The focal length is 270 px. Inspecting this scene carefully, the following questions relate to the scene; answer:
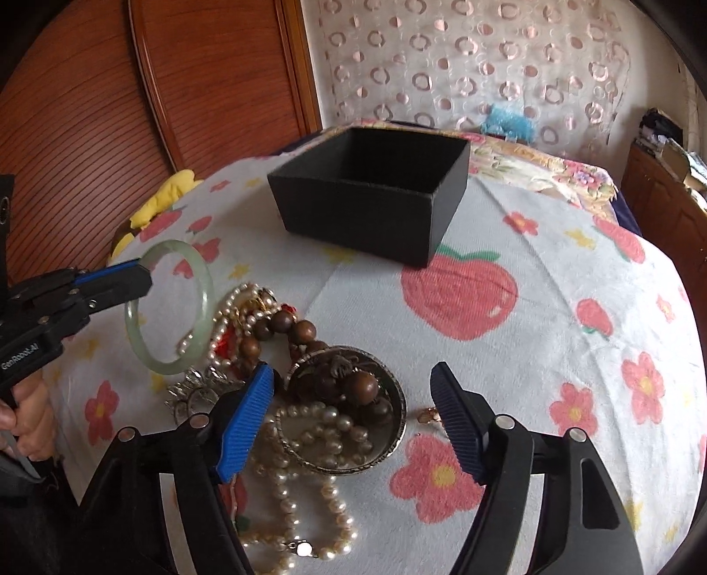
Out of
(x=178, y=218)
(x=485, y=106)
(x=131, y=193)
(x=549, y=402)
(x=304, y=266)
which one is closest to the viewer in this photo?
(x=549, y=402)

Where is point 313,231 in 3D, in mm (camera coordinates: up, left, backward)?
(52, 31, -208)

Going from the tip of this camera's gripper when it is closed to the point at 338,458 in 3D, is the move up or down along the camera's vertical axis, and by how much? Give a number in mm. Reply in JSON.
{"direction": "down", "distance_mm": 31}

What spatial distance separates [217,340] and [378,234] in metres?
0.12

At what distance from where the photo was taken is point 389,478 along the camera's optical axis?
0.333 feet

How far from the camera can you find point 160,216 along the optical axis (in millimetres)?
320

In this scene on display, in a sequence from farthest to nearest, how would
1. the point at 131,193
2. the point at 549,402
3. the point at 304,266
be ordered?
the point at 131,193 → the point at 304,266 → the point at 549,402

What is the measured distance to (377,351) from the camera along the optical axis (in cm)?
14.5

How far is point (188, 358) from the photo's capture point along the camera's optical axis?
0.359 feet

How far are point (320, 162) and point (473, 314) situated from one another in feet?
0.61

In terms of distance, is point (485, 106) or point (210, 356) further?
point (485, 106)

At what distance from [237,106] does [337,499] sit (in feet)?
3.87

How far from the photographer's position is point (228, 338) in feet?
0.52

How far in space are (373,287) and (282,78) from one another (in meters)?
1.28

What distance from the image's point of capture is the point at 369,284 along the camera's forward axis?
0.582ft

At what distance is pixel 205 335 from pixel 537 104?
2126mm

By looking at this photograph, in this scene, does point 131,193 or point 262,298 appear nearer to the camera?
point 262,298

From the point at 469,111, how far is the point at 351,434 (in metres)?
2.10

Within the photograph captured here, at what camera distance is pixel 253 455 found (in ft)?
0.36

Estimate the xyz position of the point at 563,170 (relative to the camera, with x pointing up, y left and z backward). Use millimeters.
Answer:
(554, -917, -821)

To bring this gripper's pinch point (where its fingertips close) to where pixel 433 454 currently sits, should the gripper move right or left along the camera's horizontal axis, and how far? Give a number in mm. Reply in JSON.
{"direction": "right", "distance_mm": 36}

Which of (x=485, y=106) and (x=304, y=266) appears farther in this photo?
(x=485, y=106)

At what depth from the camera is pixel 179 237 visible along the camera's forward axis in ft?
0.86

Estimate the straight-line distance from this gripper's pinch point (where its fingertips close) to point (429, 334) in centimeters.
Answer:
4.8

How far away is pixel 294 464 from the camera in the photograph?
10.5 cm

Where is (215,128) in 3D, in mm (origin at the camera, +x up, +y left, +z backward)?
(620, 503, -764)

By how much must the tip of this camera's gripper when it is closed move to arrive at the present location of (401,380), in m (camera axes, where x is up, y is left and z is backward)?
(-0.005, -0.024, -0.003)
